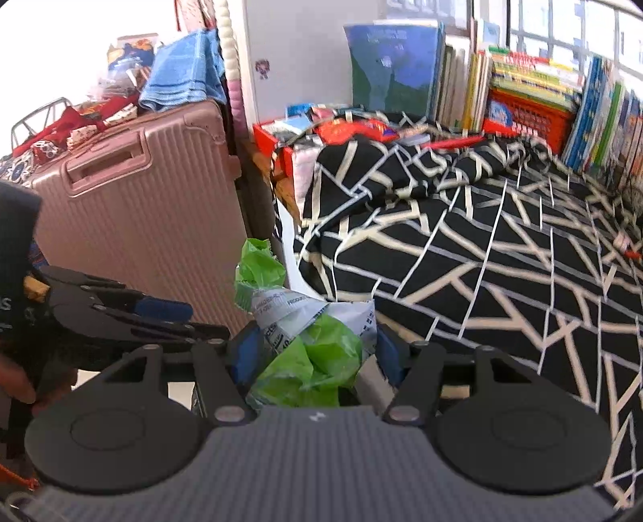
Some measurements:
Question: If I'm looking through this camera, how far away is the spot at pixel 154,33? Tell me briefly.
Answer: Estimated at 80.3 cm.

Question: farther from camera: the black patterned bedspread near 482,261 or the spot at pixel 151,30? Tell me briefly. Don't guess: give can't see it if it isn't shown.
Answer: The spot at pixel 151,30.

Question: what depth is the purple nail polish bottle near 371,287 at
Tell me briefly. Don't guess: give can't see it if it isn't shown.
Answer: can't see it

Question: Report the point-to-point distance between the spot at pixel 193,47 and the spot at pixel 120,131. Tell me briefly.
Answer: It comes to 31.2 cm.

